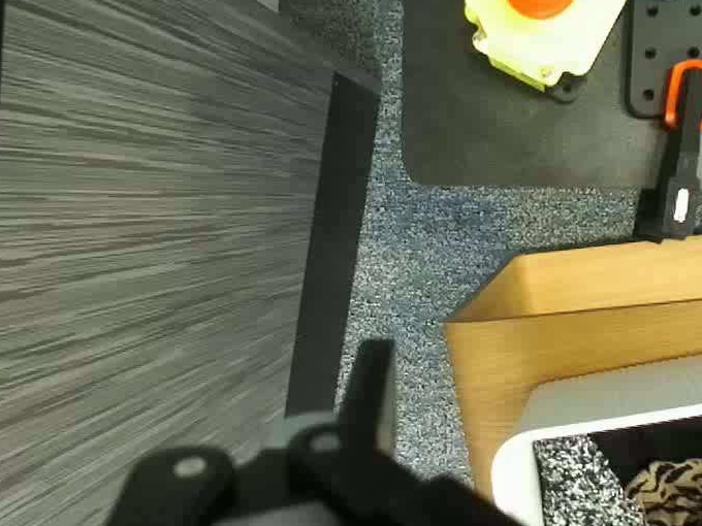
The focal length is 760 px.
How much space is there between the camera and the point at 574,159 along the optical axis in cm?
47.5

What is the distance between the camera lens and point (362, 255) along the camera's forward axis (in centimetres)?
138.3

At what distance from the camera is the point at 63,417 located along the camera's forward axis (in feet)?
1.88

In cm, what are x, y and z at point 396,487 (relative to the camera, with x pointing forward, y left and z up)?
(9.9, -0.6, -2.9)

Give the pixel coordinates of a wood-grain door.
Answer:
(104,248)

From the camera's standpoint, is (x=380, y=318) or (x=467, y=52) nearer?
(x=467, y=52)

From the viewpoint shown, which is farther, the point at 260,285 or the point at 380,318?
the point at 380,318

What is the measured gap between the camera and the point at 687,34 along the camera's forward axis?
1.447 feet

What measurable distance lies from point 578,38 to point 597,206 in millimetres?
854

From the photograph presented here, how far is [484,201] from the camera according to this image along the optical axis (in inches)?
51.60

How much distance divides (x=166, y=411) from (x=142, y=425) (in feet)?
0.15

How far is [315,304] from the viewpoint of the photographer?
1192mm

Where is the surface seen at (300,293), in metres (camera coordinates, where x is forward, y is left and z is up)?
(1.125, 0.070, -0.044)

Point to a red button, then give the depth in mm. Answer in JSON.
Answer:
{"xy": [543, 1], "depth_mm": 443}

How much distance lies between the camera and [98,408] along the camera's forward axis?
2.028 ft

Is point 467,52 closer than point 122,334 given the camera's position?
Yes

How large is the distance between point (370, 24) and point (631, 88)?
0.93 meters

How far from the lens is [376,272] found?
54.29 inches

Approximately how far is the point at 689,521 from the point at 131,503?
499 mm
